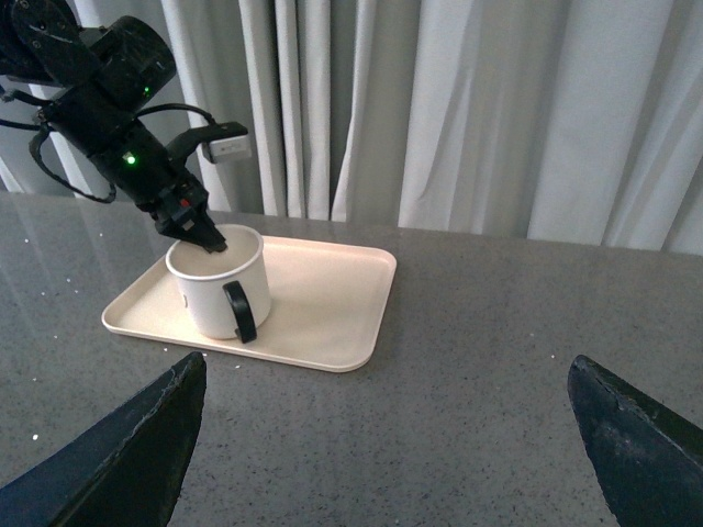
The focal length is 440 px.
Q: Is the distance from the camera to point (537, 483) smaller than the distance from the camera to point (15, 280)? Write 1 for yes and 0 for no.
A: 1
Q: ok so point (186, 81) and point (632, 80), which one is further away from the camera in this shot
A: point (186, 81)
Q: Ranking point (537, 92) and point (174, 268) by distance from the camera, which comes out farther?
A: point (537, 92)
